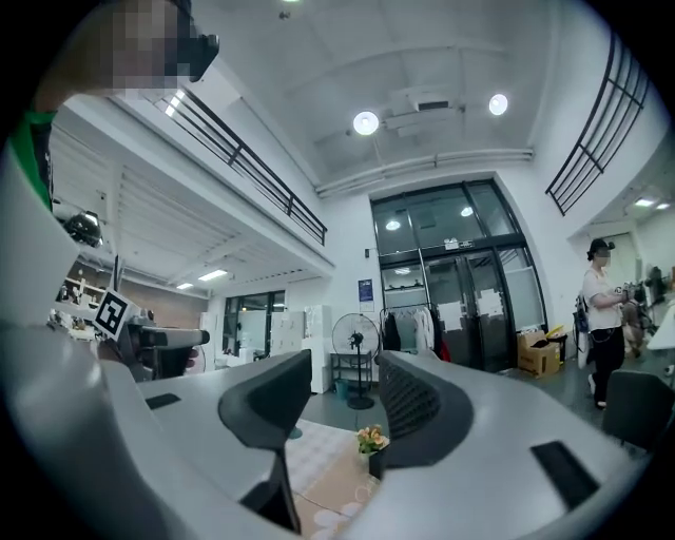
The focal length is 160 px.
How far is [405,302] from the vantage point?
3.304 meters

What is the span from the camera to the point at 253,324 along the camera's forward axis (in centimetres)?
471.1

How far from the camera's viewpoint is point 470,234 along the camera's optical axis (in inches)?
124.93

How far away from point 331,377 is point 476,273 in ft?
12.327

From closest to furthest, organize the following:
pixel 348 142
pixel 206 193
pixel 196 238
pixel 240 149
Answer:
pixel 206 193
pixel 240 149
pixel 196 238
pixel 348 142

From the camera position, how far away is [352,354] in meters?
2.828

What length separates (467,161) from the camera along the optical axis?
9.991 ft

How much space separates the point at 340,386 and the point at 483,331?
2.999 metres

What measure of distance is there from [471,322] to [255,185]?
185.56 inches

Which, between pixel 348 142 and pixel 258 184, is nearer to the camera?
pixel 258 184

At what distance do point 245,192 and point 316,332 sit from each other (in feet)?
8.943

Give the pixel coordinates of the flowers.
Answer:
(371,439)

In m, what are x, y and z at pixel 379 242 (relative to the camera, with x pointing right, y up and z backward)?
(0.987, 0.832, -3.992)

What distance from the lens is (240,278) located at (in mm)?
4589

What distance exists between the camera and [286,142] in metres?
2.963

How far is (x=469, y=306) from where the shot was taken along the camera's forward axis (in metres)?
2.740

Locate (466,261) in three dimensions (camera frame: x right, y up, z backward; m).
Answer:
(2.773, 0.297, -2.982)

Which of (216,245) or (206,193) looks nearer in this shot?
(206,193)
